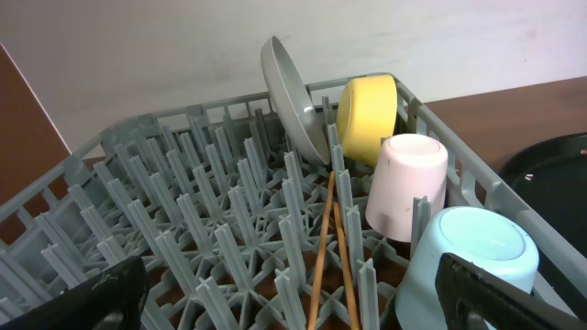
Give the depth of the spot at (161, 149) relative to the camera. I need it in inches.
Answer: 21.9 in
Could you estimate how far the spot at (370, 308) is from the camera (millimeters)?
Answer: 196 mm
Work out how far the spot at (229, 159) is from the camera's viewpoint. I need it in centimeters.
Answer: 45.5 cm
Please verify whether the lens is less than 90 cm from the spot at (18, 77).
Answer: Yes
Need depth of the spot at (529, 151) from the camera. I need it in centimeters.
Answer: 37.3 cm
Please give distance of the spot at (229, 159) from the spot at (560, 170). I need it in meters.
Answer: 0.431 m
